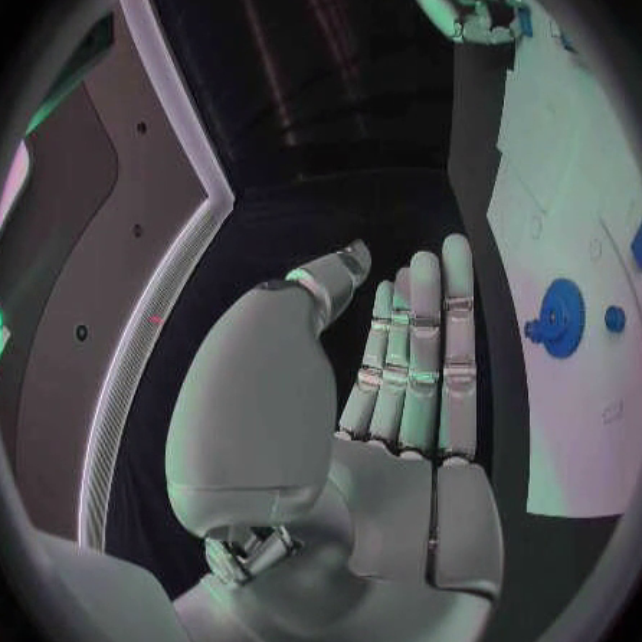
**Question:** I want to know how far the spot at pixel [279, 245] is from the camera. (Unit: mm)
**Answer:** About 914 millimetres.

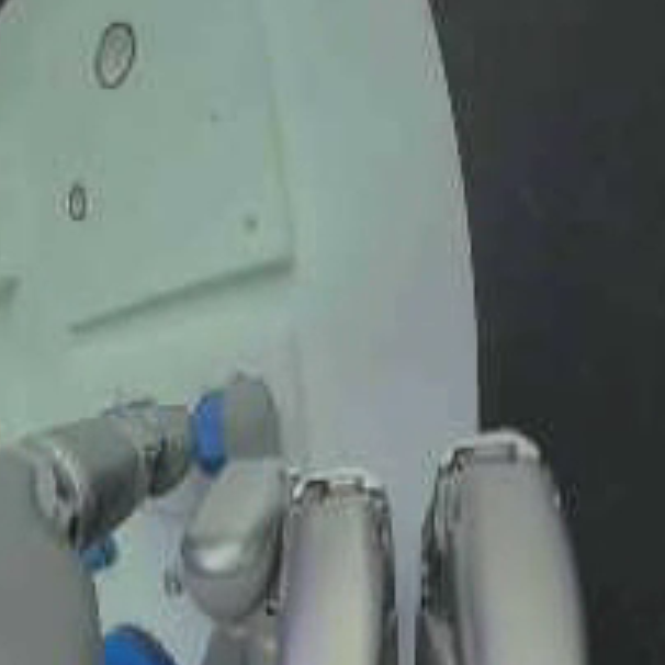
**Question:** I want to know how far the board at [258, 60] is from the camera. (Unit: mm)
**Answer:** About 142 millimetres.

